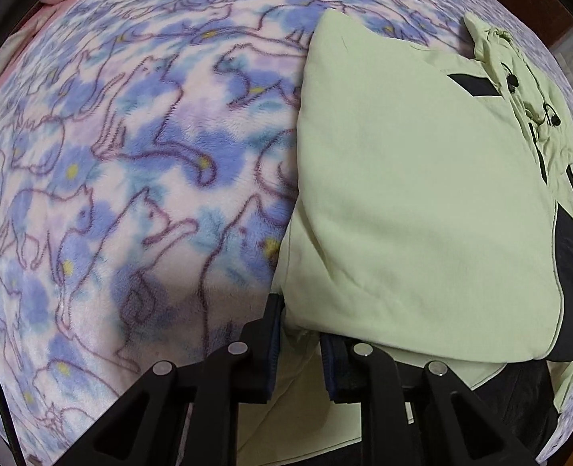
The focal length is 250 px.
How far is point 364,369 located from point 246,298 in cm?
8.2

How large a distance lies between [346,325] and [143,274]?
0.374 feet

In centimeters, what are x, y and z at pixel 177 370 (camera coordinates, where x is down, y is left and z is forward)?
(4.5, 3.7, 6.7)

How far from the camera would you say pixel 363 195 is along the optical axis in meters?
0.11

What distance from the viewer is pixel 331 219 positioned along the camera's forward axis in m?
0.11

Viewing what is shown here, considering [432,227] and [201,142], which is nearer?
[432,227]

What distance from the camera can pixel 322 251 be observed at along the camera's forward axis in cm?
10.7

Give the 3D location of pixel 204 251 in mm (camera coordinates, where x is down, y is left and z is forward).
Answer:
(10, 46, 133)

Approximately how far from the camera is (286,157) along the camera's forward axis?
5.73 inches

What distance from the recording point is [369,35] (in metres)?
0.15

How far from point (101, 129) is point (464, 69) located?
33.0cm

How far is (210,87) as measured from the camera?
14.5 cm

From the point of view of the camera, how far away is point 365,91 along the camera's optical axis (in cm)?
12.7

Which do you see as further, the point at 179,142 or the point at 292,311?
the point at 179,142

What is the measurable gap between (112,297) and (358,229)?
0.15 m

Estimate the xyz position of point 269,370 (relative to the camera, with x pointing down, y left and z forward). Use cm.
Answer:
(4.3, 0.6, 6.9)

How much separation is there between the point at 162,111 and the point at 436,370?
0.20 meters

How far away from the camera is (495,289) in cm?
11.9

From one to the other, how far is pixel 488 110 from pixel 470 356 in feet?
0.69

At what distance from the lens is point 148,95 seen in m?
0.14

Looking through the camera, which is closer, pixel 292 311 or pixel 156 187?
pixel 292 311
